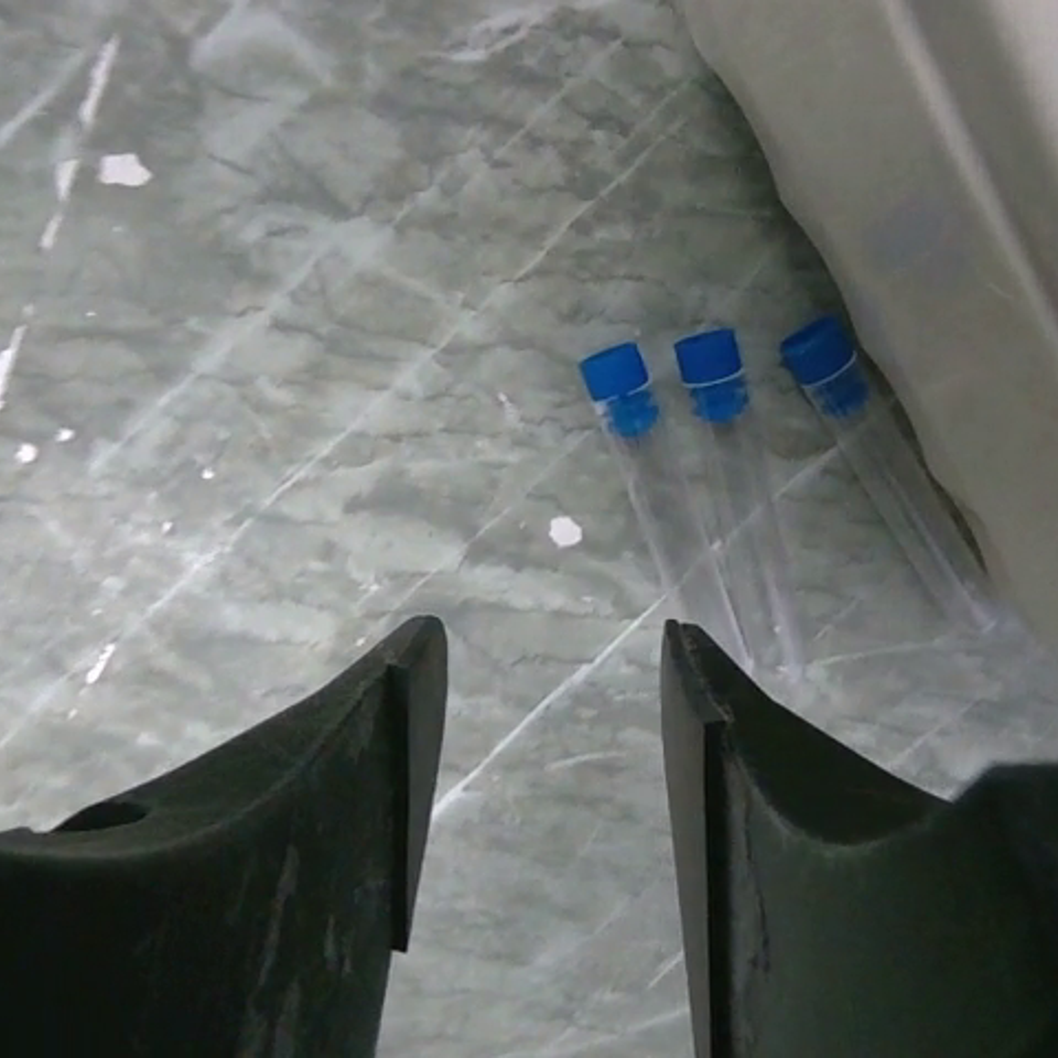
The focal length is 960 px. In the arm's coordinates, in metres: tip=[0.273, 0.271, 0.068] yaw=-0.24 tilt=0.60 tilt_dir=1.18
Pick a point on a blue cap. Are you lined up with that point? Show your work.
Blue cap: at (706, 351)
Spot straight below the gripper: (535, 530)
Gap right in the image ≈ 0.035 m
Gap up in the image ≈ 0.039 m
Image right, in the arm's axes = (cos(yaw), sin(yaw)) = (cos(-0.24), sin(-0.24)) = (0.971, -0.238)
Image up, in the arm's axes = (-sin(yaw), cos(yaw)) = (0.238, 0.971)
Move = gap right × image right + gap up × image up = 0.035 × (0.971, -0.238) + 0.039 × (0.238, 0.971) = (0.043, 0.030) m
Goal = tip + move = (0.273, 0.271) + (0.043, 0.030) = (0.316, 0.301) m
Distance to move = √(0.043² + 0.030²) = 0.052 m
Lined up (within 0.02 m)? 0.052 ≥ 0.02, so no
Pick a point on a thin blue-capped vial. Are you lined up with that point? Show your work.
Thin blue-capped vial: at (750, 545)
Spot straight below the gripper: (535, 530)
Gap right in the image ≈ 0.049 m
Gap up in the image ≈ -0.006 m
Image right, in the arm's axes = (cos(yaw), sin(yaw)) = (cos(-0.24), sin(-0.24)) = (0.971, -0.238)
Image up, in the arm's axes = (-sin(yaw), cos(yaw)) = (0.238, 0.971)
Move = gap right × image right + gap up × image up = 0.049 × (0.971, -0.238) + (-0.006) × (0.238, 0.971) = (0.046, -0.017) m
Goal = tip + move = (0.273, 0.271) + (0.046, -0.017) = (0.319, 0.254) m
Distance to move = √(0.046² + (-0.017)²) = 0.049 m
Lined up (within 0.02 m)? 0.049 ≥ 0.02, so no
